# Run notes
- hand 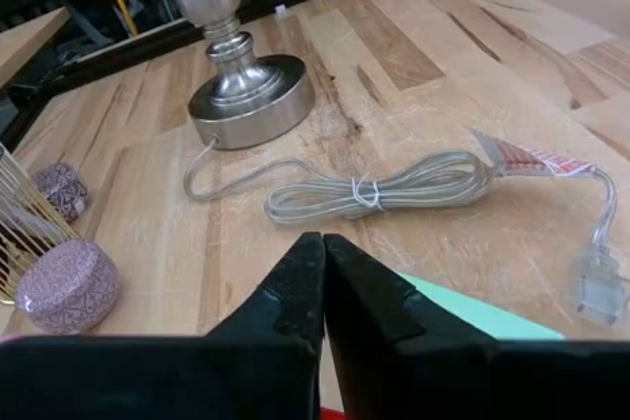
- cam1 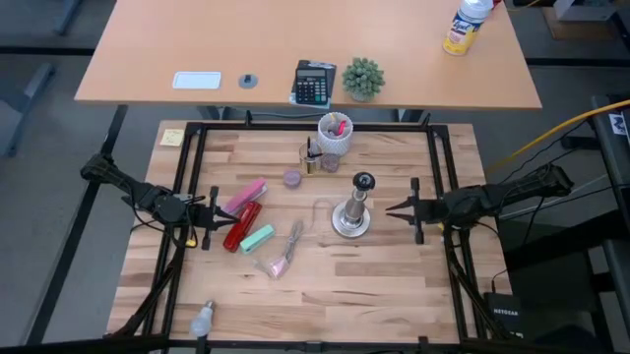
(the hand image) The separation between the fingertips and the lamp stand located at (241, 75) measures 34.2 cm.
